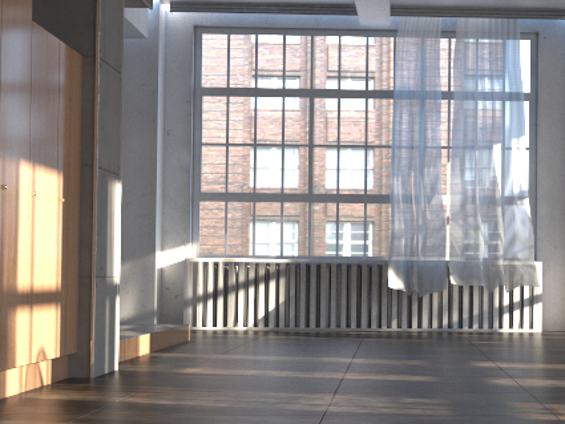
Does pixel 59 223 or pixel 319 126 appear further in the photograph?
pixel 319 126

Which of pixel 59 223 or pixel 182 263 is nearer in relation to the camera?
pixel 59 223

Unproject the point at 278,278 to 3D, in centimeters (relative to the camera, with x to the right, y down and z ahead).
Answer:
(-4, 80, 1436)

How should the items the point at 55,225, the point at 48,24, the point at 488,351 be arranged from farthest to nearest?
the point at 488,351 → the point at 48,24 → the point at 55,225

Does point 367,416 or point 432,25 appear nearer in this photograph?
point 367,416

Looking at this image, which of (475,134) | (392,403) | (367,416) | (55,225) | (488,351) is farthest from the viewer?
(475,134)

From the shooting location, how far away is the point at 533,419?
17.5 feet

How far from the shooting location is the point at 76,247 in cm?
764

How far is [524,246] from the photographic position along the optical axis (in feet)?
45.1

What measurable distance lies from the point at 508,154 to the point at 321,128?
2345mm

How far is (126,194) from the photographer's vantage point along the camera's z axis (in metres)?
14.5

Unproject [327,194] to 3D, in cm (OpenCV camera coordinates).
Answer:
(56, -21, 1465)

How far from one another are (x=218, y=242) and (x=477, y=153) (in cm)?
337

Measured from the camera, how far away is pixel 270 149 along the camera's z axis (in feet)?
48.4

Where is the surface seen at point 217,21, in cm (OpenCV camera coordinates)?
(-79, -235, 1493)

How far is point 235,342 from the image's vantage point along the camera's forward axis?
38.4 ft

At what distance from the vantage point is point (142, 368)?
8391 millimetres

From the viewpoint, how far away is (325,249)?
14.6m

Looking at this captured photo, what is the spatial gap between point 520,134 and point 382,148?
1721mm

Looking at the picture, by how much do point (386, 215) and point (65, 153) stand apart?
25.0ft

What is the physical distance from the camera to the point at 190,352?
10097mm

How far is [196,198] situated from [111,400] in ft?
28.2

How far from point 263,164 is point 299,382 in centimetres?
762
